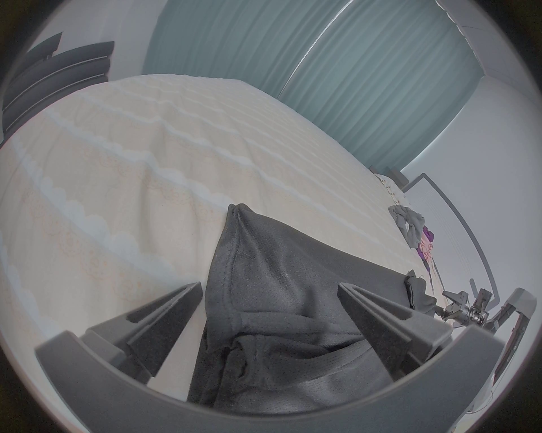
In the real scene, the point at (212, 264) and the point at (319, 211) are separated by 17.2 cm, point to point.
In the real scene, the point at (352, 290) and the point at (237, 175) are separated by 15.6 cm, point to point.
In the real scene, the point at (282, 200) and the point at (200, 225) are separated by 10.5 cm, point to point.
The point at (282, 200) sits 18.3 cm from the camera.
The estimated depth of the point at (319, 211) from the camera is 21.8 cm.
Comparing how far the point at (200, 225) and the point at (352, 290) are from the camera, the farther is the point at (200, 225).
